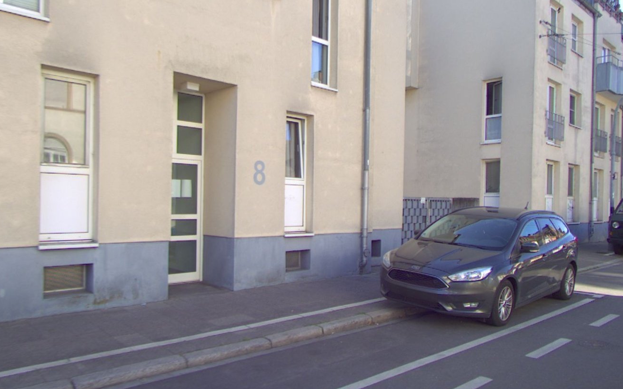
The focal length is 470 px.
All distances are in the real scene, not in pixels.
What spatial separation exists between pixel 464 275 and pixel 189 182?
473cm

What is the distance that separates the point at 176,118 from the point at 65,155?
93.3 inches

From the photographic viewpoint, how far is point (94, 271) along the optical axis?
6090 millimetres

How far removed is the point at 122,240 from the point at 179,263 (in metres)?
2.81

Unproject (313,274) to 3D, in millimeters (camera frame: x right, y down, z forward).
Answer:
(27, 1457, 8911)

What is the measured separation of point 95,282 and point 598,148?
20.7 meters

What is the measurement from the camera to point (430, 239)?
7.32 meters

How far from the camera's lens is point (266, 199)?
813 centimetres

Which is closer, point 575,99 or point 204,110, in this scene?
point 204,110

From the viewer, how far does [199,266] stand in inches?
329

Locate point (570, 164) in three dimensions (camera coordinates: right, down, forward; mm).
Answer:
(9527, -1068, 18179)

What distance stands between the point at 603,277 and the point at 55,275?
10.5 meters

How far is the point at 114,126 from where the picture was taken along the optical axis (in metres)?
6.28

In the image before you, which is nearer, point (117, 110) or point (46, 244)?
point (46, 244)

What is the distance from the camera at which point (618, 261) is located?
13.8 metres

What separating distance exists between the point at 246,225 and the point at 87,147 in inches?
109

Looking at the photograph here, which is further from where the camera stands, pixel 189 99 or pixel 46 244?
pixel 189 99

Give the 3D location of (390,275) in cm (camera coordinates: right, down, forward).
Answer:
(110, 110, 676)

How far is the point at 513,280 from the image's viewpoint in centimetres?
643

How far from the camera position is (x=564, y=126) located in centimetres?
1767

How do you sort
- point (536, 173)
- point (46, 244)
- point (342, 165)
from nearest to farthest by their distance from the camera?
1. point (46, 244)
2. point (342, 165)
3. point (536, 173)

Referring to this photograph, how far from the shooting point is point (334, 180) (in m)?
9.35

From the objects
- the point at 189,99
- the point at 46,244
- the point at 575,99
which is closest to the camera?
the point at 46,244
